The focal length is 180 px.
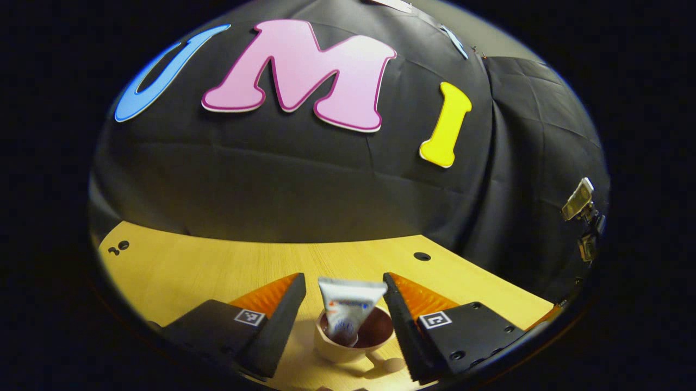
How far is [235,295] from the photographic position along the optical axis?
0.628ft

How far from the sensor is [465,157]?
1.569ft

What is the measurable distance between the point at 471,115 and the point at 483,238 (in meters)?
0.581

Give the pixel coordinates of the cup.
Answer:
(350,342)

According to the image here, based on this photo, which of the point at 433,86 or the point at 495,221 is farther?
the point at 495,221

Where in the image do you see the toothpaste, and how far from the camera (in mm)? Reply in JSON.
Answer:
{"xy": [348, 308], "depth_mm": 104}

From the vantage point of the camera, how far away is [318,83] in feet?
0.838

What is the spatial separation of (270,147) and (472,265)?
0.634m

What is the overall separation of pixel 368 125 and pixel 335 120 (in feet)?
0.236

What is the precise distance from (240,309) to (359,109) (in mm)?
377

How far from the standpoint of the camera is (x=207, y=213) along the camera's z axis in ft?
0.936

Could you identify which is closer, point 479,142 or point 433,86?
point 433,86

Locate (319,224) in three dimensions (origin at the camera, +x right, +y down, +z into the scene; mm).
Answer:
(-63, 63, 389)

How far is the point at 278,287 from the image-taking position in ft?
0.342

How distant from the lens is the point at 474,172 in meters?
0.531

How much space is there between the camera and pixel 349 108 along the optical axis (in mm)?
300

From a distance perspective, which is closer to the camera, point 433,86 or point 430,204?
point 433,86

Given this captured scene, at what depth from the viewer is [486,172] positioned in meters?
0.560

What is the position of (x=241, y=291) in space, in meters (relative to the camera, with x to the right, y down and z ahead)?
(-0.170, 0.168, 0.204)
